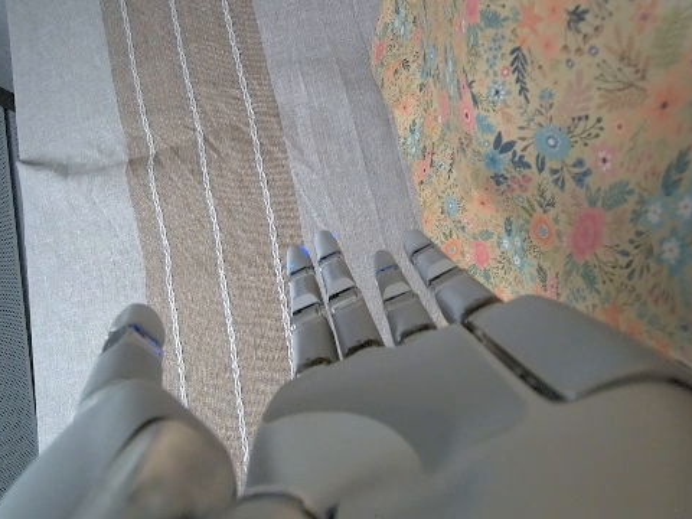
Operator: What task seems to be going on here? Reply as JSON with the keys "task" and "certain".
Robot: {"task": "a robot hand is held open over a cloth, perhaps about to reach for something", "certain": false}
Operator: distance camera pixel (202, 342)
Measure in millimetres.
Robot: 576 millimetres
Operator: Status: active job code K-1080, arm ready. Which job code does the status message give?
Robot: The status message gives the job code K-1080.
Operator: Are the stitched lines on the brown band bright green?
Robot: No, they're white.
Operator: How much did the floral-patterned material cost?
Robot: The photo doesn't show what the floral material cost, so I can't tell.
